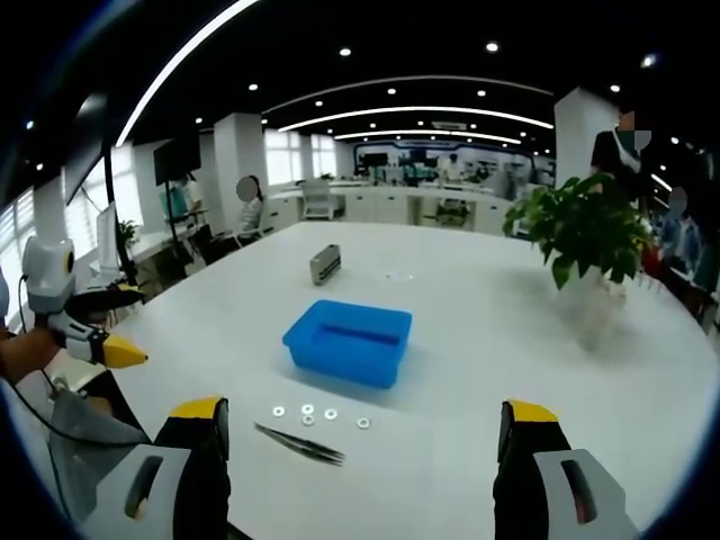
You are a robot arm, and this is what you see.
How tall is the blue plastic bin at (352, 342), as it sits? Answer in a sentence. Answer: It's 5.3 cm tall.
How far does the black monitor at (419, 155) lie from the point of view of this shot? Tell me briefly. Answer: Estimated at 490.2 cm.
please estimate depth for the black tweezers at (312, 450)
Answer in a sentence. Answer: The black tweezers at (312, 450) sit about 22.1 cm away.
